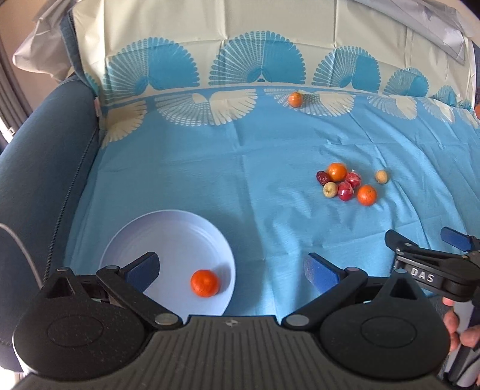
Looking at the picture, what's the actual width of the orange fruit at (204,282)? Answer in meters. A rough figure will do. Number only. 0.04
